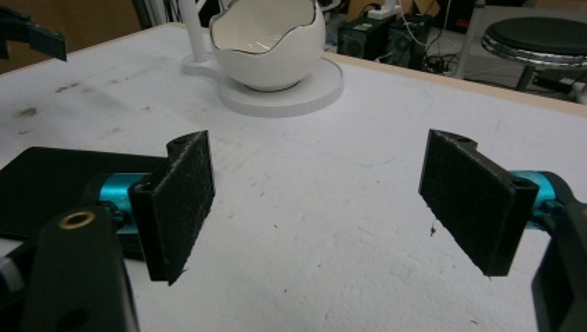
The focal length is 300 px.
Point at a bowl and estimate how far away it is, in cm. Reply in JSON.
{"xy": [267, 33], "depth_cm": 40.2}
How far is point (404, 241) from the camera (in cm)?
21.2
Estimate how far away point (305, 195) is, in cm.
25.0
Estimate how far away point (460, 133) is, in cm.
30.5
